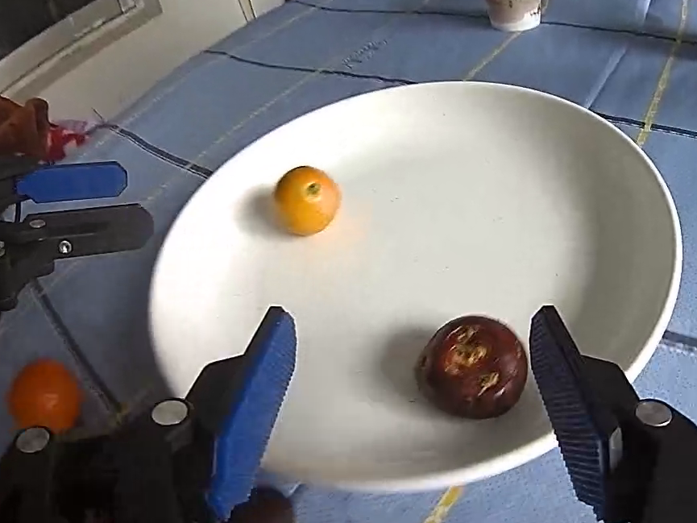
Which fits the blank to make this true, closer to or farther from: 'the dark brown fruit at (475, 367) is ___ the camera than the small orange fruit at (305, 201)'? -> closer to
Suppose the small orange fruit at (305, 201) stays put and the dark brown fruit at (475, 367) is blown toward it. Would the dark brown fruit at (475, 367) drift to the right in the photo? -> no
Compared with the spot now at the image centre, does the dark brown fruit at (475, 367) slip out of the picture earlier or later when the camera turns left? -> earlier
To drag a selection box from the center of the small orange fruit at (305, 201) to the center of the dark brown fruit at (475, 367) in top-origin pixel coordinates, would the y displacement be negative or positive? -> positive
